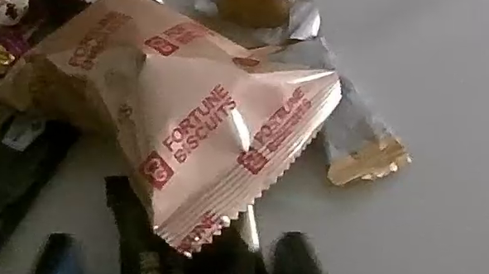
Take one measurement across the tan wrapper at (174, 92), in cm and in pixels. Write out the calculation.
Physical size ≈ 6.5 cm
Edges: (81, 14), (276, 178)
Size in the image = √((276 − 81)² + (178 − 14)²) = 255 px
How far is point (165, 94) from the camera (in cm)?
11.3
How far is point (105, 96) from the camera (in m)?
0.117
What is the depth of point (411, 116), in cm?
15.1
